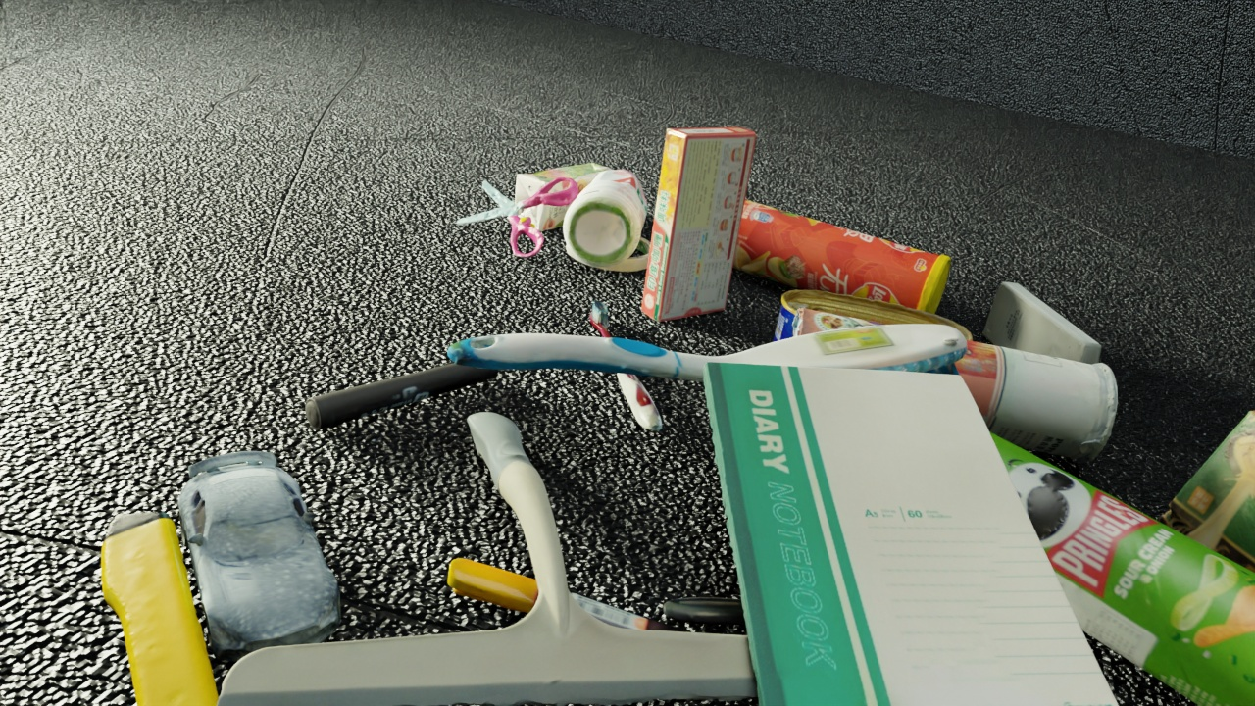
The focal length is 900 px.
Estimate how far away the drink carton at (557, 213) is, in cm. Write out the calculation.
Edge pixels: (514, 184), (607, 169)
Real span across the view ≈ 9.9 cm
Apparent span = √((607 - 514)² + (184 - 169)²) = 94 px
Distance from the camera = focal length × real span / apparent span = 900 × 9.9 / 94 = 94.8 cm
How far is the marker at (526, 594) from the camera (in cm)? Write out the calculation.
Edge pixels: (449, 562), (667, 628)
Real span across the view ≈ 10.4 cm
Apparent span = √((667 - 449)² + (628 - 562)²) = 228 px
Distance from the camera = focal length × real span / apparent span = 900 × 10.4 / 228 = 41.1 cm
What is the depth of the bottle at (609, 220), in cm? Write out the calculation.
Edge pixels: (607, 169), (607, 270)
Real span across the view ≈ 9.6 cm
Apparent span = 270 - 169 = 101 px
Distance from the camera = focal length × real span / apparent span = 900 × 9.6 / 101 = 85.5 cm
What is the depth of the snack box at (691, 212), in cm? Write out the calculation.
Edge pixels: (712, 127), (684, 317)
Real span across the view ≈ 15.8 cm
Apparent span = √((712 - 684)² + (317 - 127)²) = 192 px
Distance from the camera = focal length × real span / apparent span = 900 × 15.8 / 192 = 74.1 cm
